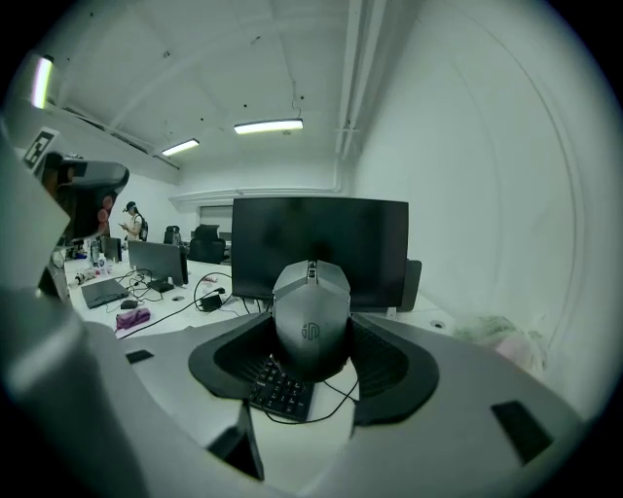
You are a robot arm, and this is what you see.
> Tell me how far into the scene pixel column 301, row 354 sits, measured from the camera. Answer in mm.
64
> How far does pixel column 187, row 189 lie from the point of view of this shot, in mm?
3764
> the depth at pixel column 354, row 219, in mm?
454
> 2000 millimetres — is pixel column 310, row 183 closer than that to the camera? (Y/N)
N
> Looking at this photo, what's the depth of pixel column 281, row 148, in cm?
322.8
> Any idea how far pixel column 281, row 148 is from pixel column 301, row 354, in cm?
409.2
